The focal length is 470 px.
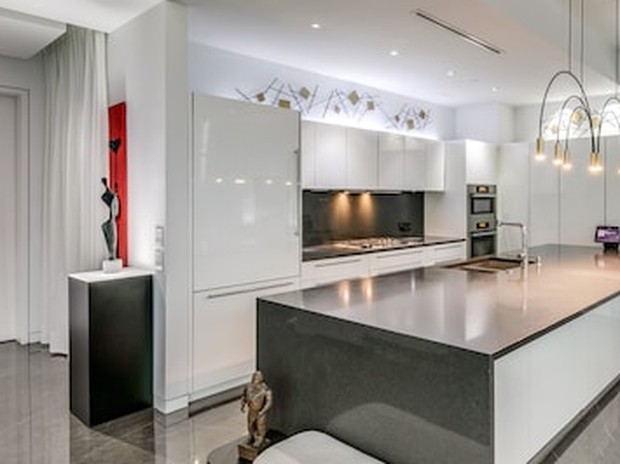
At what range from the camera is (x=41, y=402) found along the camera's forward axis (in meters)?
3.76

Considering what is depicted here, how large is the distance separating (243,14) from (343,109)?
6.51ft

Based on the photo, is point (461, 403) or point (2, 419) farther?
point (2, 419)

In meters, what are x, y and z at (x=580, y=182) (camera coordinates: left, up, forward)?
(-3.16, 0.58, 5.00)

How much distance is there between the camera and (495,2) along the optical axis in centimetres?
288

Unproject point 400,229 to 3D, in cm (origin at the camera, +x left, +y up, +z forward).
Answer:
(-116, 4, 578)

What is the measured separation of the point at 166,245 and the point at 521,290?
220cm

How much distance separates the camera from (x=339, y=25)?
11.0 ft

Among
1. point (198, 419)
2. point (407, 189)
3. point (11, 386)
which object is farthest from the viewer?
point (407, 189)

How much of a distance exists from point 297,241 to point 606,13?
3398 millimetres

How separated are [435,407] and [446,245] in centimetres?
386

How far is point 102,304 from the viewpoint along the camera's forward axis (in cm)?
322

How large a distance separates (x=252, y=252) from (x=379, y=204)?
7.71 ft

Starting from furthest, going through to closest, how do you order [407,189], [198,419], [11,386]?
[407,189] → [11,386] → [198,419]

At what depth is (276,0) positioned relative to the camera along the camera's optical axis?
9.92ft

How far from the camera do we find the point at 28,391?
13.1 feet

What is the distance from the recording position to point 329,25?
3391mm

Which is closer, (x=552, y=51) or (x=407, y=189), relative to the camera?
(x=552, y=51)

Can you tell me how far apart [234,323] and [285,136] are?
4.75 feet

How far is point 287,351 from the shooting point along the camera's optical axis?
2.35 metres

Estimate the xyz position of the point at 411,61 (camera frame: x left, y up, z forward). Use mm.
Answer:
(-946, 1578, 4150)

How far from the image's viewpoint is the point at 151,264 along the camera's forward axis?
3423 mm
